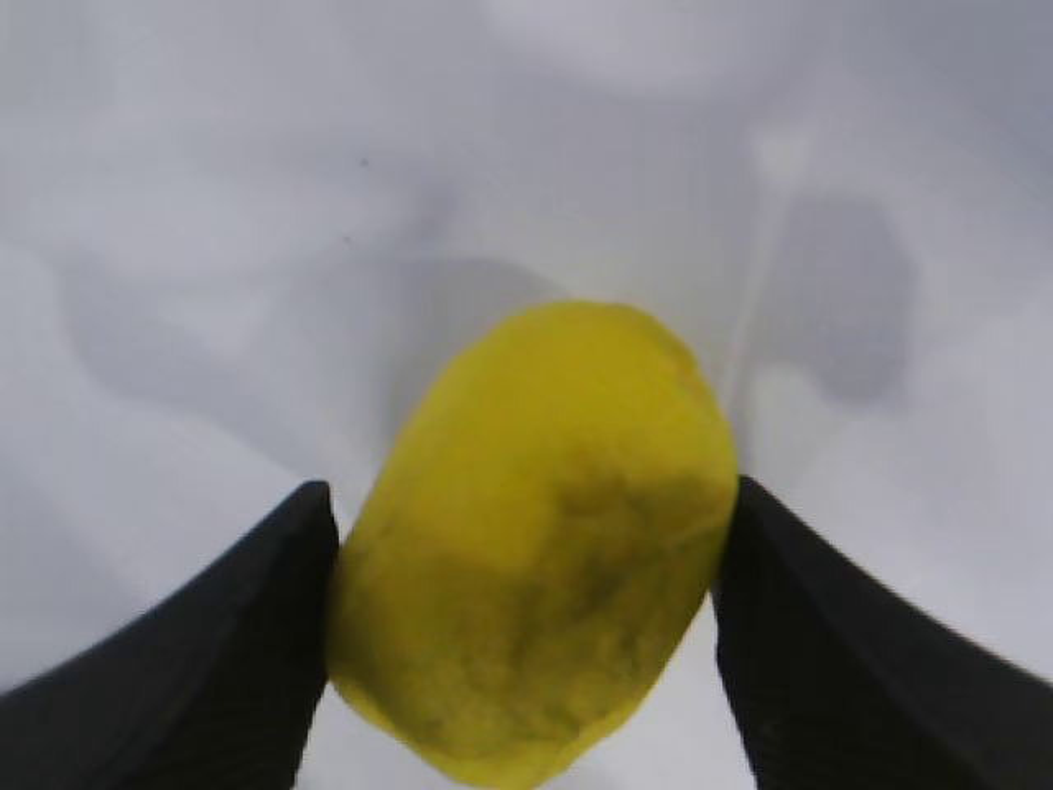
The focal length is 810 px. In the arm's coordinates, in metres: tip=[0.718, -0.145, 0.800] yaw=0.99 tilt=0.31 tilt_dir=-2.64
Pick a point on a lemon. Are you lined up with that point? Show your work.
Lemon: pixel (537, 535)
Spot straight below the gripper: (522, 534)
Gap right in the picture ≈ 0.007 m
Gap up in the picture ≈ 0.013 m
Picture right, in the arm's axes = (cos(yaw), sin(yaw)) = (cos(0.99), sin(0.99)) = (0.549, 0.836)
Picture up, in the arm's axes = (-sin(yaw), cos(yaw)) = (-0.836, 0.549)
Move = gap right × picture right + gap up × picture up = 0.007 × (0.549, 0.836) + 0.013 × (-0.836, 0.549) = (-0.007, 0.013) m
Goal = tip + move = (0.718, -0.145) + (-0.007, 0.013) = (0.711, -0.132) m
Distance to move = √((-0.007)² + 0.013²) = 0.015 m
Lined up (within 0.02 m)? 0.015 < 0.02, so yes
